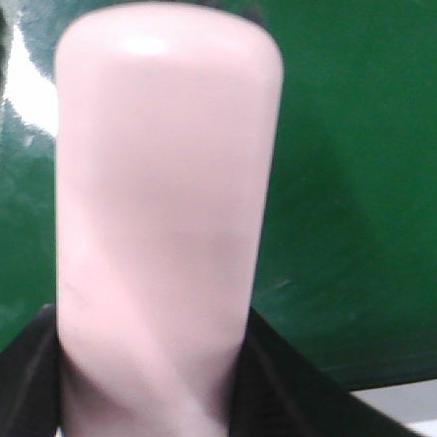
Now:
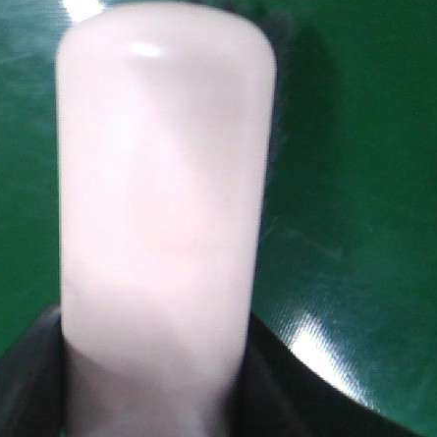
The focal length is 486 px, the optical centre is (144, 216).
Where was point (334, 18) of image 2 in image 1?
out of view
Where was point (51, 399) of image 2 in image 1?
on the gripper
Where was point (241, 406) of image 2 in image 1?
on the gripper
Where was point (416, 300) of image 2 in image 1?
[320, 101]
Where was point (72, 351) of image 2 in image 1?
moved
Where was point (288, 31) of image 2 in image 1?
out of view
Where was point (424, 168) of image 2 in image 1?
[322, 14]
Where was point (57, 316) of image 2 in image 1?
on the gripper
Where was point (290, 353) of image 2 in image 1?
on the gripper
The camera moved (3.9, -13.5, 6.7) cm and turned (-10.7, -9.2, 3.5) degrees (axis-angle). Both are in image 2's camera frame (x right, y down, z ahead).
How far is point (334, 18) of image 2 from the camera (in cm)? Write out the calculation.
Match in image 1: out of view, so can't triangulate
Depth: about 12.7 cm
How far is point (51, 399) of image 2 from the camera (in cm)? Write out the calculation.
Match in image 1: it moves with the camera, so can't triangulate
Depth: about 9.7 cm
